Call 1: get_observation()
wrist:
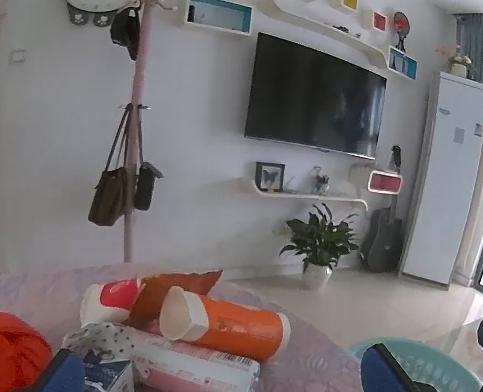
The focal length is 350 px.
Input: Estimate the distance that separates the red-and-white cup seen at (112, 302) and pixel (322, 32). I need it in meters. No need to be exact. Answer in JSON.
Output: {"answer_m": 2.1}
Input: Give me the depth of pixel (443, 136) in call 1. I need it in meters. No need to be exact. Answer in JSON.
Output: {"answer_m": 2.3}
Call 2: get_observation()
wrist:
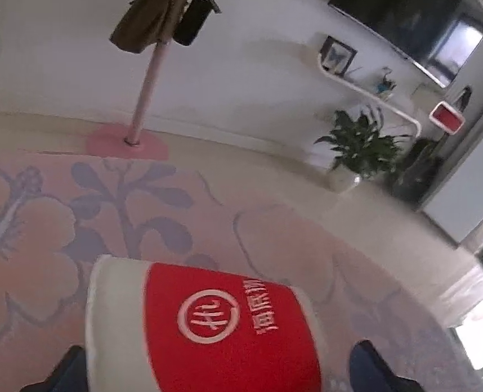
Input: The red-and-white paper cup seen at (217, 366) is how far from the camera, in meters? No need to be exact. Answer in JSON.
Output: {"answer_m": 0.1}
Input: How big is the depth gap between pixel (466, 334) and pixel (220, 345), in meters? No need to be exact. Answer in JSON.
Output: {"answer_m": 1.5}
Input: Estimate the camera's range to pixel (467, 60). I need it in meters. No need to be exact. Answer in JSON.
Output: {"answer_m": 1.8}
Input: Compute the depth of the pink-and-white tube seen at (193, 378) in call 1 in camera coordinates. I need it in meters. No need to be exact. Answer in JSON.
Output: {"answer_m": 0.2}
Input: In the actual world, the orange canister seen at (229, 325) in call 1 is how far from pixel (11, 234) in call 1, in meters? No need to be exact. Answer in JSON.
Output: {"answer_m": 1.7}
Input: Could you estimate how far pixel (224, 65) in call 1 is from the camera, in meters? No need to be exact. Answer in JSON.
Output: {"answer_m": 1.8}
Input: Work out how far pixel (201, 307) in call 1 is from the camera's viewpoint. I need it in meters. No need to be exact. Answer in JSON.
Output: {"answer_m": 0.3}
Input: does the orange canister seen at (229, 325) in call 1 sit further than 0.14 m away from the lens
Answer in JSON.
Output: {"answer": true}
